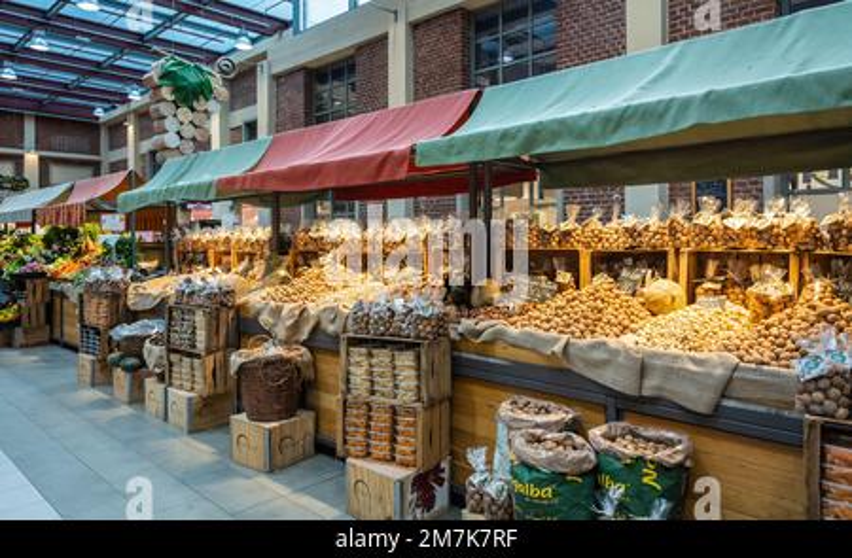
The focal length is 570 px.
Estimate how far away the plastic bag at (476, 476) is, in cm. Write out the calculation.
Edge pixels: (478, 446), (477, 515)
Physical span ~ 34.0 cm
Span in the image = sqrt((478 - 477)**2 + (515 - 446)**2) = 69 px
Depth = focal length * physical span / span in the image = 570 * 34.0 / 69 = 280.9 cm
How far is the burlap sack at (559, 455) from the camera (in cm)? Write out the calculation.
Edge pixels: (510, 447), (596, 456)
Physical span ~ 38.5 cm
Span in the image = sqrt((596 - 510)**2 + (456 - 447)**2) = 86 px
Depth = focal length * physical span / span in the image = 570 * 38.5 / 86 = 255.2 cm
